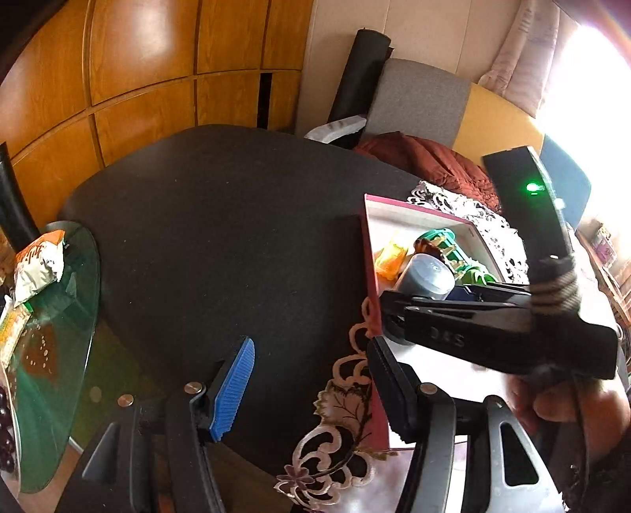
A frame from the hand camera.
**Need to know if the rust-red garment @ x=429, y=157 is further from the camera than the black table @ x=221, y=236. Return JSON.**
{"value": true}

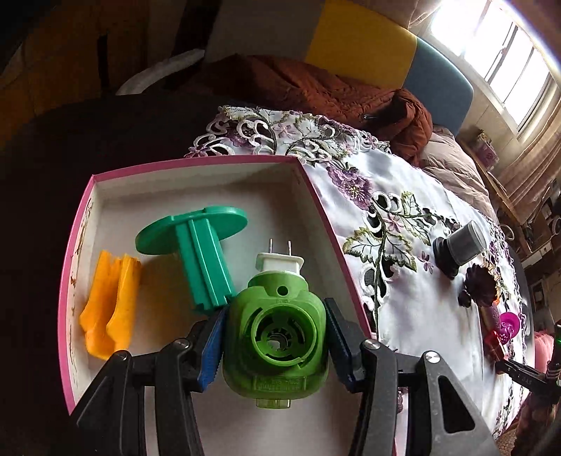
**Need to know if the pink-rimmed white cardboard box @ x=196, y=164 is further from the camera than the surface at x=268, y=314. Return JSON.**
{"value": true}

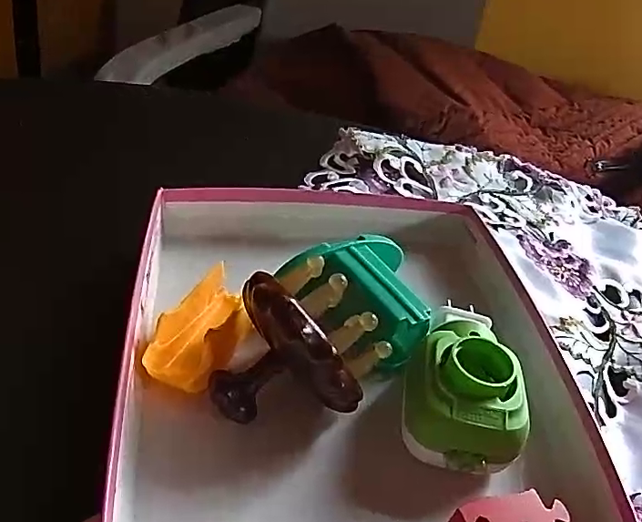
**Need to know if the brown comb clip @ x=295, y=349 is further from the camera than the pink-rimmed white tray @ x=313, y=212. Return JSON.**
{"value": false}

